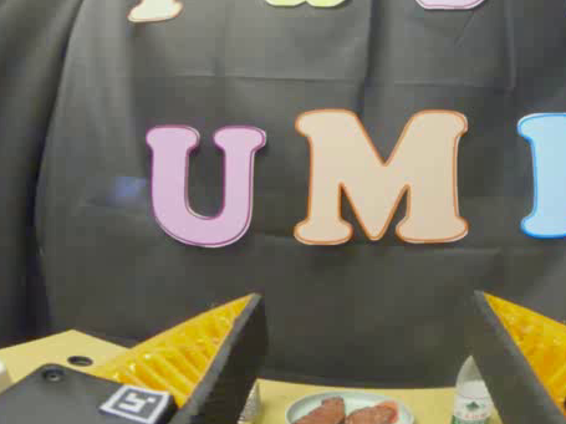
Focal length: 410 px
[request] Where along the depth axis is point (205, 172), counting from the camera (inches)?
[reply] About 35.6 inches
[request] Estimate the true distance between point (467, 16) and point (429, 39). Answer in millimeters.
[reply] About 129 millimeters
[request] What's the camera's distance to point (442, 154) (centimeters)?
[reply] About 79.5 centimeters
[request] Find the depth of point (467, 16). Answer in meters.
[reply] About 0.799 meters
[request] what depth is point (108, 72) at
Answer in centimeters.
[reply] About 97.6 centimeters
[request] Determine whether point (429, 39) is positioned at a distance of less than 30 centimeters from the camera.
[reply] No
